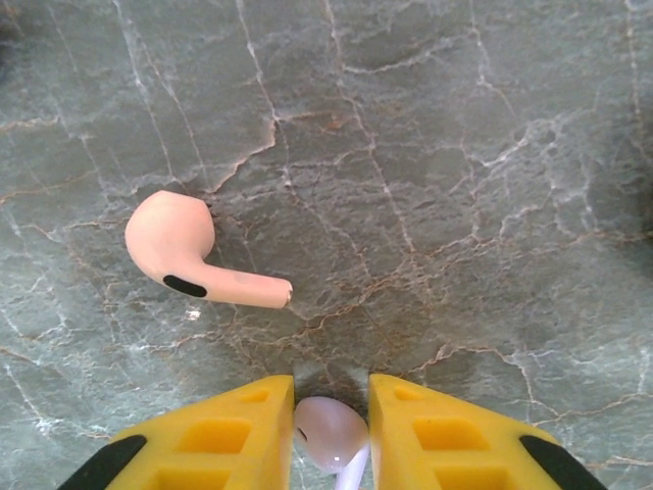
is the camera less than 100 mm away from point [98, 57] yes
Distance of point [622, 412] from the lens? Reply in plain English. Depth: 90 mm.
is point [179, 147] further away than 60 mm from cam yes
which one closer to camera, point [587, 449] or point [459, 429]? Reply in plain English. Going with point [459, 429].
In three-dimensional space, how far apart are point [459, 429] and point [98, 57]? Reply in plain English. 92 mm
